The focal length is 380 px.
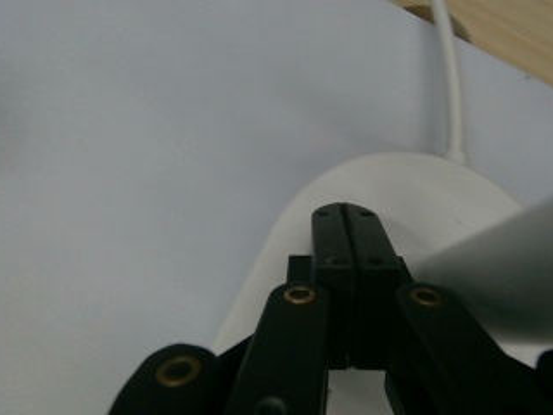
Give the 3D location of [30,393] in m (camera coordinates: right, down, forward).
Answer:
(-0.079, 0.060, 0.126)

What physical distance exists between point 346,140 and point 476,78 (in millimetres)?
74

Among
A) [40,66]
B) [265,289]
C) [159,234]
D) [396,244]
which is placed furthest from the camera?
[40,66]

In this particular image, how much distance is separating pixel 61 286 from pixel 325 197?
9.8 cm

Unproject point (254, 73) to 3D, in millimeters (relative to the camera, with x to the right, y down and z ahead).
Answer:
(-9, -60, 168)

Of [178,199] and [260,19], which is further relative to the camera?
[260,19]

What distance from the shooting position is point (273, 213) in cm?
14.7

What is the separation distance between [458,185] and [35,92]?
0.563 feet

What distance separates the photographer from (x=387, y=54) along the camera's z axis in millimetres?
174

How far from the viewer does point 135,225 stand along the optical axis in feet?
0.47

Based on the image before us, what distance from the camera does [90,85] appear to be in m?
0.16

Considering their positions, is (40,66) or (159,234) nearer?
(159,234)

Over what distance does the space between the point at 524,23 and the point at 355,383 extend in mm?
227

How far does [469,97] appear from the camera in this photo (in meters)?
0.17

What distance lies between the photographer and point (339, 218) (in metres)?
0.10

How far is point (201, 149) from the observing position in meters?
0.15

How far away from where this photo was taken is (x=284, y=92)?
16.6 centimetres
